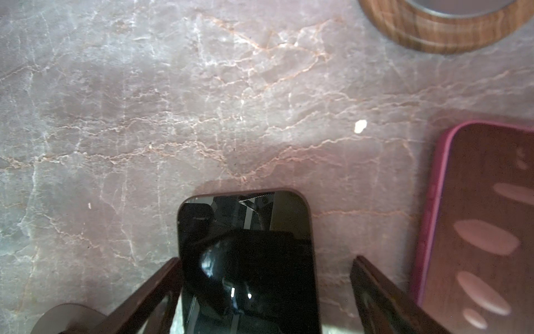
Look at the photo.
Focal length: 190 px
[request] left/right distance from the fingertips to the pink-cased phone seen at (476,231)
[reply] right by 9.5 centimetres
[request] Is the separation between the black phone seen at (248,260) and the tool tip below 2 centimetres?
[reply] yes
